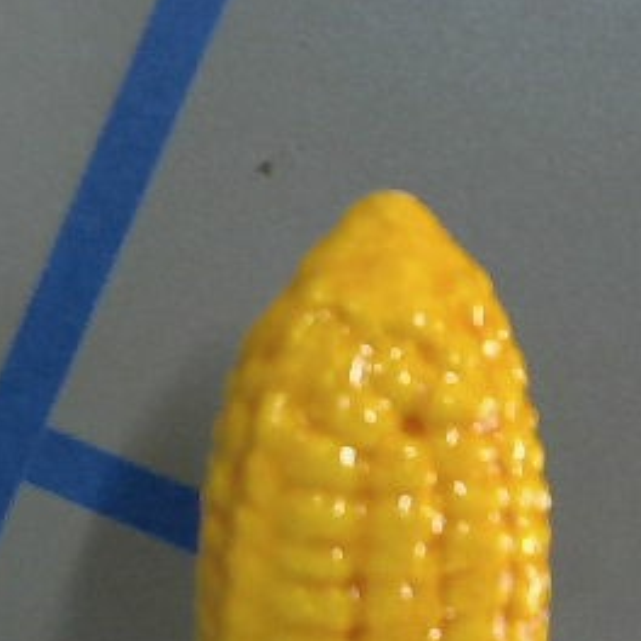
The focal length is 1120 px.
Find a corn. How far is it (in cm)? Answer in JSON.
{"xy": [375, 557], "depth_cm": 12.2}
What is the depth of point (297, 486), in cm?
12.4
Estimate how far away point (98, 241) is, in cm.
17.8
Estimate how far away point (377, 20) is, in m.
0.176
